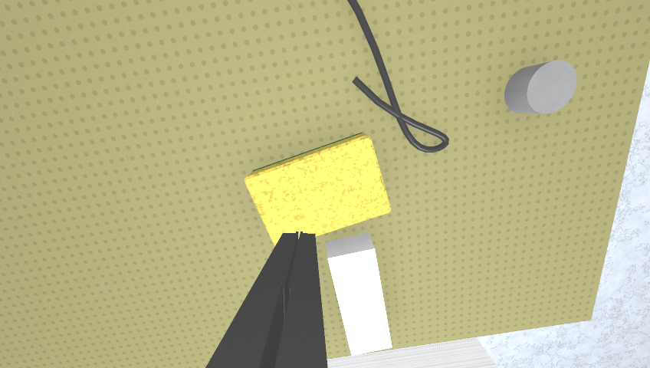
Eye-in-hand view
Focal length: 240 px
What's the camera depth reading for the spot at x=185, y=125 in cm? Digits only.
20.6
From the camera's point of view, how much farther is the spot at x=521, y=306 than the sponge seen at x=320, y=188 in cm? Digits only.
8.1
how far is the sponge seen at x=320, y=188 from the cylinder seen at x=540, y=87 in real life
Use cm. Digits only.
19.0
